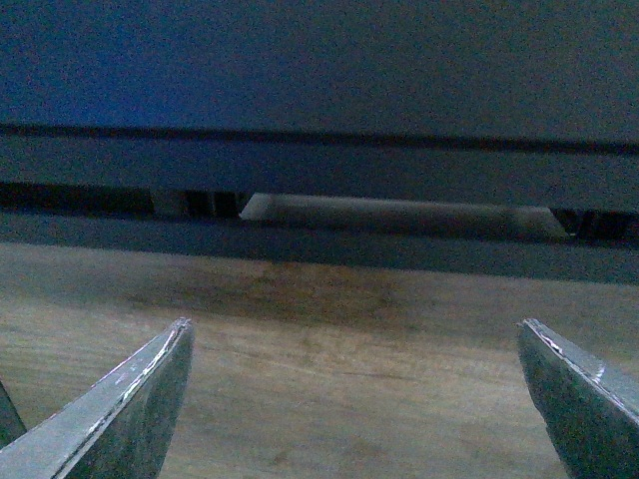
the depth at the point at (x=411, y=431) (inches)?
14.6 inches.
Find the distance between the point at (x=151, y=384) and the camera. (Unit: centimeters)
7.8 centimeters.
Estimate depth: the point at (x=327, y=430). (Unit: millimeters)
387 millimeters.
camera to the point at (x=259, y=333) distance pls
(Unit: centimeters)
34.0 centimeters.
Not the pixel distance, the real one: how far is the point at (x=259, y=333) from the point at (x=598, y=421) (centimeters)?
28.8 centimeters.
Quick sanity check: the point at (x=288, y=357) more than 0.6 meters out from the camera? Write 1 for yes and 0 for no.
0
